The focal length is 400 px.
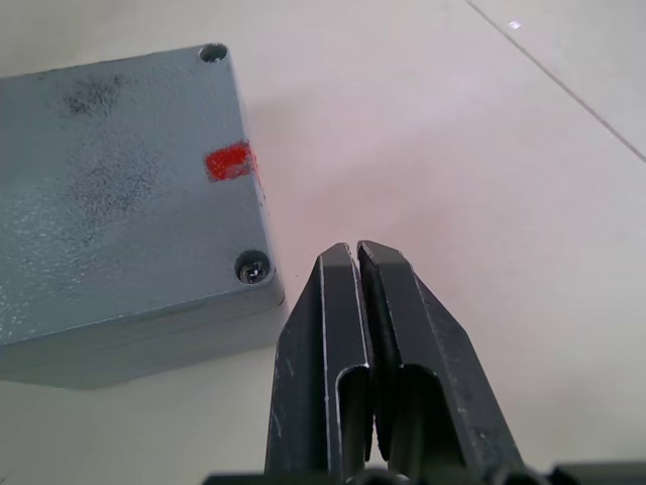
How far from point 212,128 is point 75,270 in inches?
1.90

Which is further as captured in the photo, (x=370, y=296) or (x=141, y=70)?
(x=141, y=70)

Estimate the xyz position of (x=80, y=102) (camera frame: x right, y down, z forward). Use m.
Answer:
(-0.067, -0.038, 0.109)

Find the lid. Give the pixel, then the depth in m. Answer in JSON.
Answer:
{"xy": [122, 171], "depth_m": 0.100}

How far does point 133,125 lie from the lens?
0.11 m

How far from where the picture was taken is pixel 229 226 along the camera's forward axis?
0.09 metres

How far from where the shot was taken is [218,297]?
3.41 inches

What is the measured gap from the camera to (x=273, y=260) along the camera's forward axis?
90mm

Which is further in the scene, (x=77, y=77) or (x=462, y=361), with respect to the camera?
(x=77, y=77)

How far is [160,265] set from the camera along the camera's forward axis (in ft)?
0.29

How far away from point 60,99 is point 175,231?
5.7 cm

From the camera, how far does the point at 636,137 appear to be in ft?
0.63

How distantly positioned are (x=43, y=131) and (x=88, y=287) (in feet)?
0.16

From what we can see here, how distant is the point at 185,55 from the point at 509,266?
0.14 metres

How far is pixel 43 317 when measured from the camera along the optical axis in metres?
0.08

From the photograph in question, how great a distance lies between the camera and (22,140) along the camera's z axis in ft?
0.34

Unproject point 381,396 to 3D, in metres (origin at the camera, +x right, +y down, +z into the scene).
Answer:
(0.010, 0.026, 0.063)
